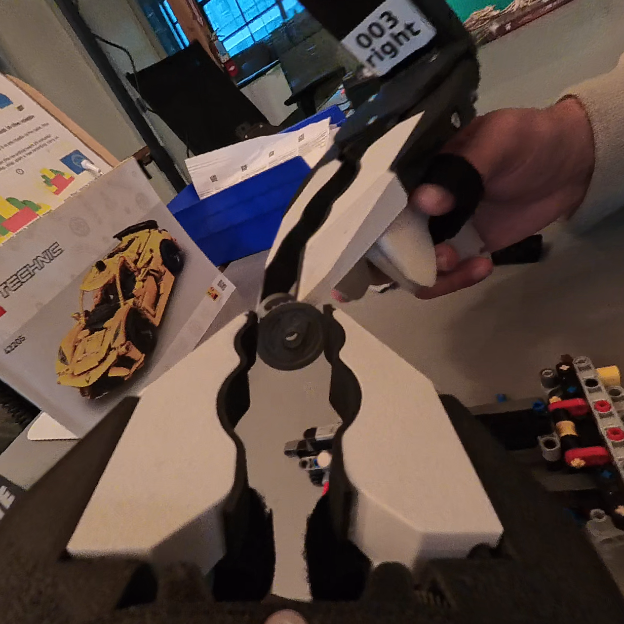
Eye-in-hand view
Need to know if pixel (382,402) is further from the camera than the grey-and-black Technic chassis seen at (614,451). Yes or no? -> no
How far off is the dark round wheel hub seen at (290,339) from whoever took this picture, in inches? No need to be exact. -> roughly 6 in
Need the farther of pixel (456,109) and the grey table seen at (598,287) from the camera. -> the grey table seen at (598,287)
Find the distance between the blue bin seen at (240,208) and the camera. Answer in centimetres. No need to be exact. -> roughly 57 cm
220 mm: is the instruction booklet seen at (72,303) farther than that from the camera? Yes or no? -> yes
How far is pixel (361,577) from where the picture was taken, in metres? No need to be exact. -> roughly 0.19 m
